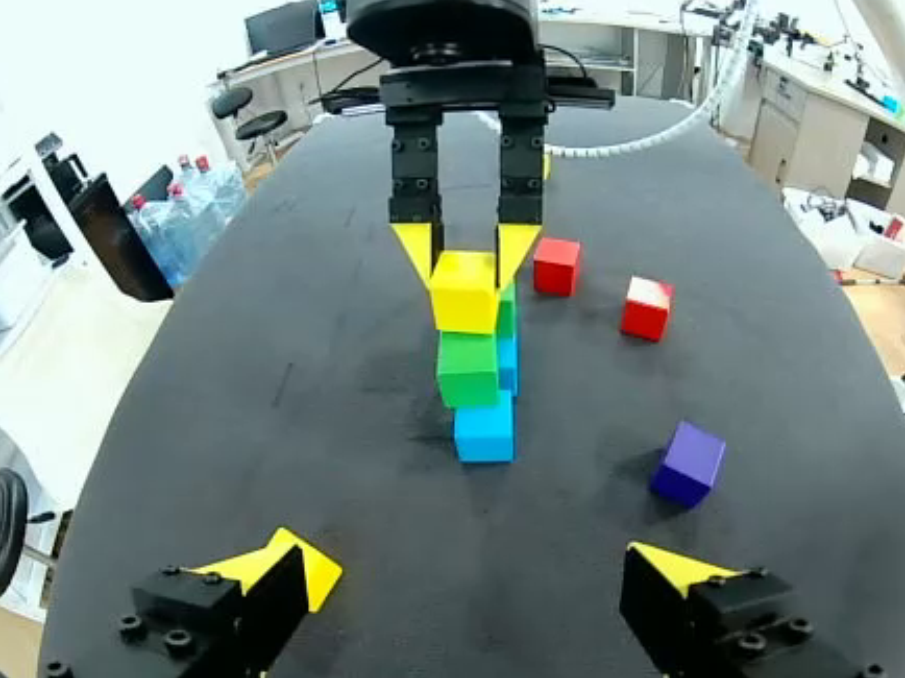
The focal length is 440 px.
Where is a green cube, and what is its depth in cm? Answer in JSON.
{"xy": [468, 357], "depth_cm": 21.9}
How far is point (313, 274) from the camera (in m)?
0.378
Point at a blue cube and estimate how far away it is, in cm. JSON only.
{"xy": [486, 430], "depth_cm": 22.7}
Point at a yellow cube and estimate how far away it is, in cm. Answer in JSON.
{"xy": [463, 284], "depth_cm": 20.5}
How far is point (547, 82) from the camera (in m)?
0.166
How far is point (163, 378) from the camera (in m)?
0.325
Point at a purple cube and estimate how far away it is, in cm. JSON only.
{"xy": [689, 464], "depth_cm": 20.2}
